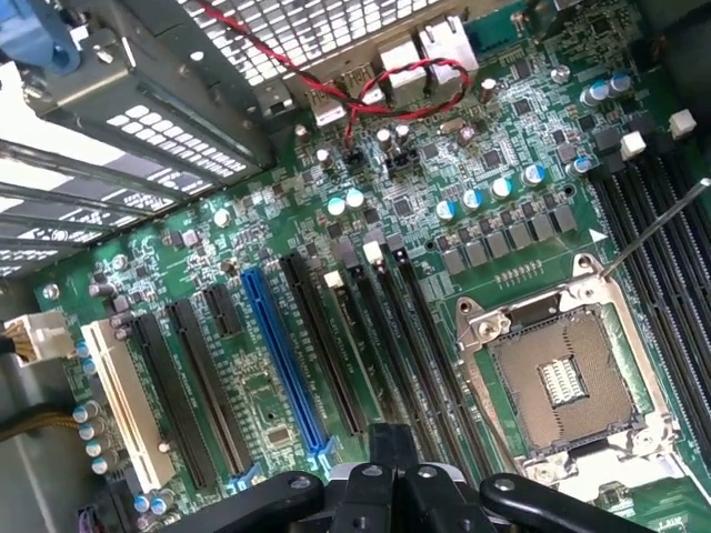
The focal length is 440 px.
The width across the empty processor socket @ [560, 384] works out to 4.9 cm.
The 3D distance between the empty processor socket @ [560, 384] and the green motherboard @ [446, 210] comes to 9.6 cm.
